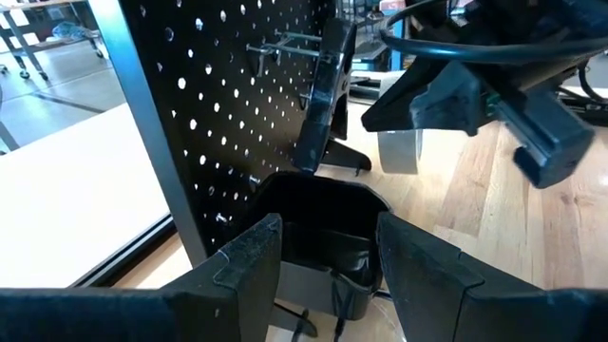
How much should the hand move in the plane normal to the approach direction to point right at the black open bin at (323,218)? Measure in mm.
5 millimetres to the right, 80 millimetres down

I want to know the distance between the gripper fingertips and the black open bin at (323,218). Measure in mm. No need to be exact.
176 millimetres

